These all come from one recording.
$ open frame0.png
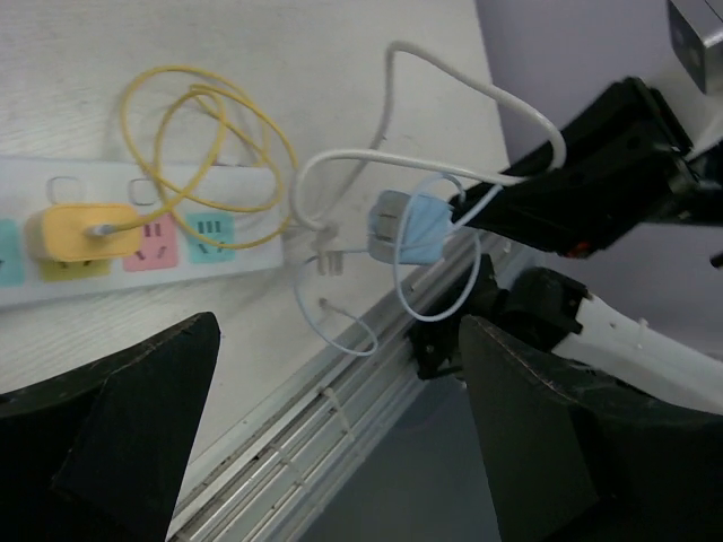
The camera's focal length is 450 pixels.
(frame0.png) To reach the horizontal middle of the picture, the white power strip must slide right.
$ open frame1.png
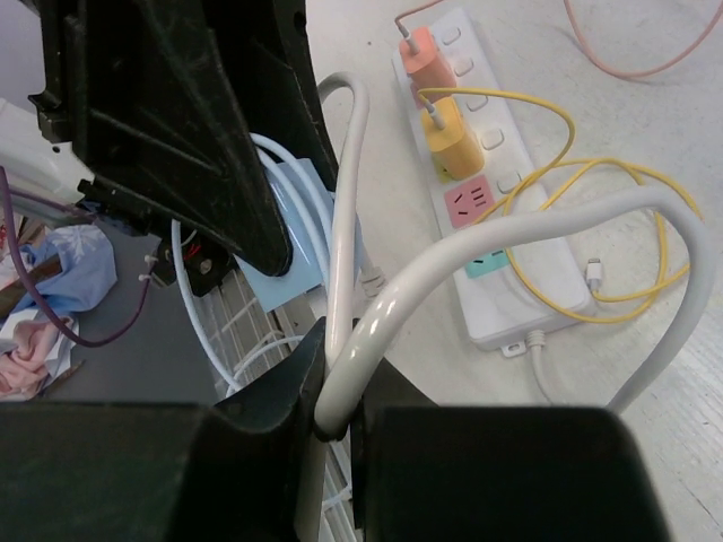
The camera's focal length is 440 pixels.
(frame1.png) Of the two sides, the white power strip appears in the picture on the right.
